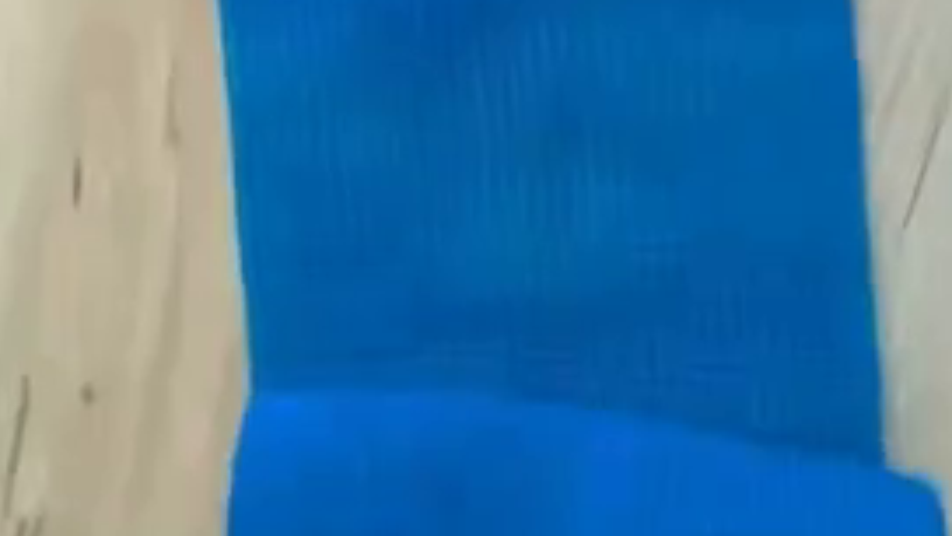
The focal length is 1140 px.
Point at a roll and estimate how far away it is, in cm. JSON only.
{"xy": [586, 523], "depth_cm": 18.0}
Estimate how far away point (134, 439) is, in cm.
19.2
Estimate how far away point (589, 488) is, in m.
0.181
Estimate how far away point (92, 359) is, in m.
0.192
